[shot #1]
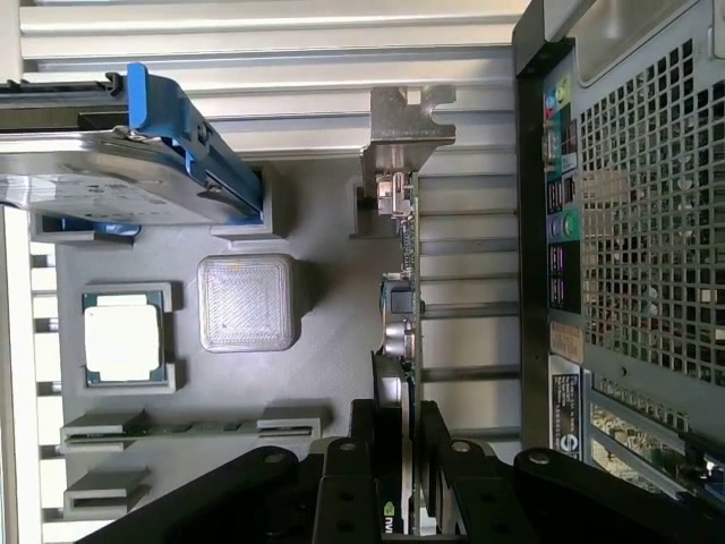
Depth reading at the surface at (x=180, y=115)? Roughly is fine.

~12 cm

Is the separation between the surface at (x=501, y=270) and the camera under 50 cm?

yes

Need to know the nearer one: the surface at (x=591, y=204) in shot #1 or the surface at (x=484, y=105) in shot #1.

the surface at (x=591, y=204) in shot #1

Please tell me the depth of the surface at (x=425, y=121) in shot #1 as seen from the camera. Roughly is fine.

~13 cm

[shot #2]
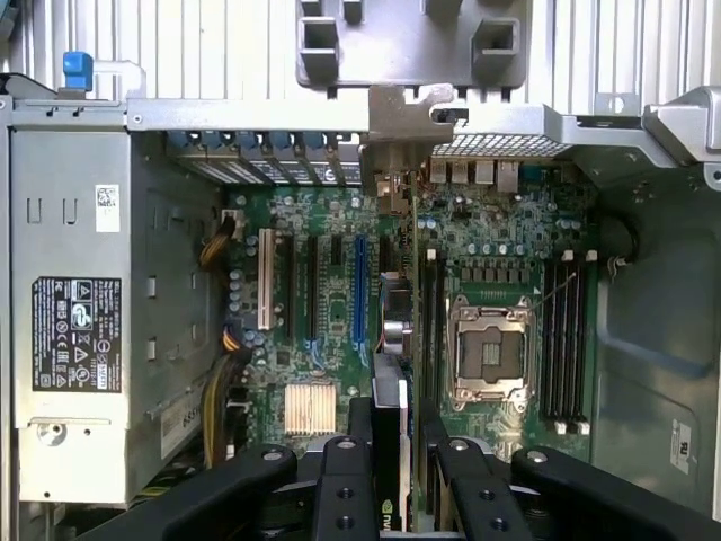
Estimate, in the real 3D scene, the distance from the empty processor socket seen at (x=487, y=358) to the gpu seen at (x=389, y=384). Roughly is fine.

~26 cm

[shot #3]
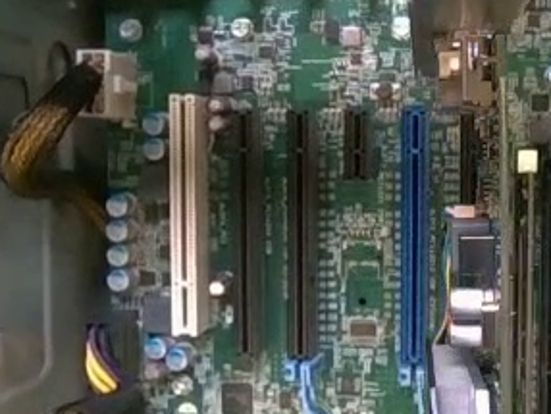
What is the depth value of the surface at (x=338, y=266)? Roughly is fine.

~28 cm

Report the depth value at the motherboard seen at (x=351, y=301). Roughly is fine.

~28 cm

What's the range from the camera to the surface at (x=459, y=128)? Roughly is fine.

~26 cm

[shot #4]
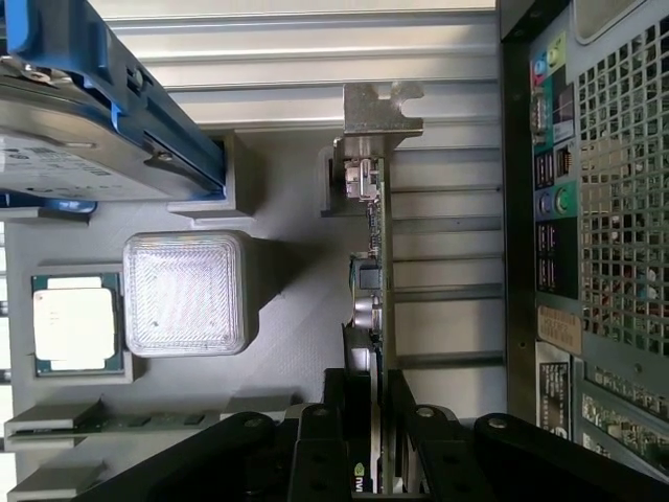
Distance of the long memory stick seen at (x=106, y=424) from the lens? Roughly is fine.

~22 cm

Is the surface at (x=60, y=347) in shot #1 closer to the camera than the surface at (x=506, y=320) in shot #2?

yes

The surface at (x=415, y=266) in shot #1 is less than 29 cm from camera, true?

yes

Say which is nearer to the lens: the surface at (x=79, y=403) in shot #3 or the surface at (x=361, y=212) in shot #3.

the surface at (x=79, y=403) in shot #3

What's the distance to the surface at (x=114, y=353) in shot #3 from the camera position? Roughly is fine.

~28 cm

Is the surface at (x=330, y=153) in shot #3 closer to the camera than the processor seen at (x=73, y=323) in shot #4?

no

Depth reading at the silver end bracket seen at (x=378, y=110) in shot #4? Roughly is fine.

~13 cm

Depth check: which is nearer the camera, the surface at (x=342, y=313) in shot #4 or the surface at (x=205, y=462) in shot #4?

the surface at (x=205, y=462) in shot #4

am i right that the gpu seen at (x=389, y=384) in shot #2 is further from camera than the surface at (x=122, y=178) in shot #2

no

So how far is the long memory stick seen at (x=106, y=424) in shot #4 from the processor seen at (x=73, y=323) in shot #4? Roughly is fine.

~6 cm

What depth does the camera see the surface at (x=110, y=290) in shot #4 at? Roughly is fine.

~22 cm

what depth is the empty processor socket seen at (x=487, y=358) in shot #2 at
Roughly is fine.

~39 cm

